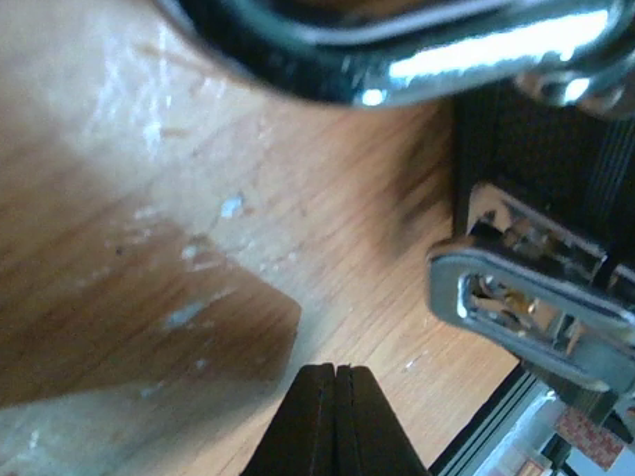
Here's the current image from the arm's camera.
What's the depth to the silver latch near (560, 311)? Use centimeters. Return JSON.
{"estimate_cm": 8.4}
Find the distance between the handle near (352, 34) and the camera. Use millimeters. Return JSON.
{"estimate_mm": 41}
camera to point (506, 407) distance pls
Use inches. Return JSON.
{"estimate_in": 11.8}
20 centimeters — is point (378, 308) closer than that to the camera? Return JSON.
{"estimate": true}
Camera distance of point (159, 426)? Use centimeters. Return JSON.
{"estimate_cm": 7.9}
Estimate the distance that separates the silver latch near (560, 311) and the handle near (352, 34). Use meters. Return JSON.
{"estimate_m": 0.062}
